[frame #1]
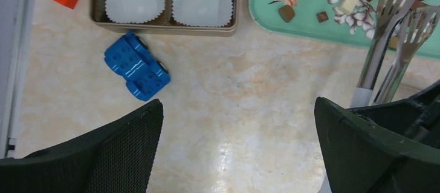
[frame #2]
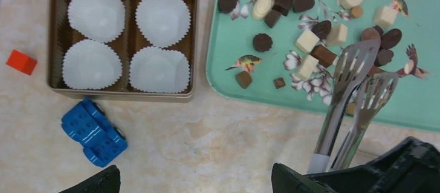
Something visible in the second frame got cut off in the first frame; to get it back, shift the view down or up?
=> up
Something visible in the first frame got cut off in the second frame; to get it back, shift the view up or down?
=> down
